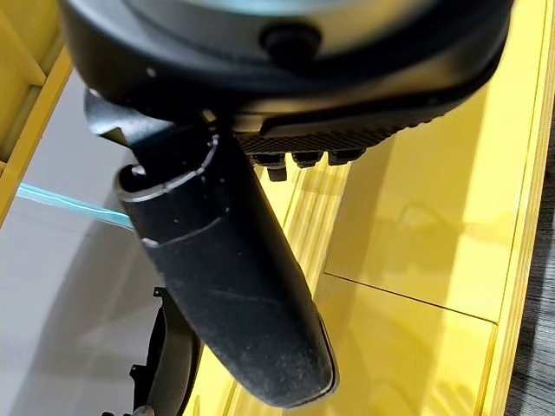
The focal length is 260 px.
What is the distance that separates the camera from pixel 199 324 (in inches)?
2.44

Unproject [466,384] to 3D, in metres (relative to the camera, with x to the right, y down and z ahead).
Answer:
(0.290, 0.256, 0.391)

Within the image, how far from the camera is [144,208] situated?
51 millimetres

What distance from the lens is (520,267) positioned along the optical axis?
377mm

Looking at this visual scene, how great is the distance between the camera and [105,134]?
5.3 cm

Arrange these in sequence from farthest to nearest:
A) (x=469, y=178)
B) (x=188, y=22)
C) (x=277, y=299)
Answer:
1. (x=469, y=178)
2. (x=277, y=299)
3. (x=188, y=22)

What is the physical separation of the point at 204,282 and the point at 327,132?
4.6 cm

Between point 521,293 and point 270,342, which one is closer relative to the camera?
point 270,342

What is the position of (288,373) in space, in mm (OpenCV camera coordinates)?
(3, 42, 69)

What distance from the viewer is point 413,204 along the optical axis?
565mm

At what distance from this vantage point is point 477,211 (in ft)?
1.471

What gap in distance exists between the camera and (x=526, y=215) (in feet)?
1.276

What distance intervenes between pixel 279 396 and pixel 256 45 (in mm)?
83

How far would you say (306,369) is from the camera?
0.230 ft

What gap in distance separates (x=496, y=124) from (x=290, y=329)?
23.30 inches

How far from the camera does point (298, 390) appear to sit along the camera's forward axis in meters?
0.072

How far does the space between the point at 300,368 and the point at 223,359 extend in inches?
0.81

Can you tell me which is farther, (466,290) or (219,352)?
(466,290)

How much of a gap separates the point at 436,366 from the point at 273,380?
0.495m

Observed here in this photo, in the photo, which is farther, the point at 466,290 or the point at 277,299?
the point at 466,290

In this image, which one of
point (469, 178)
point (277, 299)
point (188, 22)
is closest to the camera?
point (188, 22)

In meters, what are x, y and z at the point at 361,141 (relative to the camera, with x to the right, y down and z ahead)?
(0.024, -0.021, 0.073)

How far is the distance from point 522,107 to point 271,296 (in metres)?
0.596
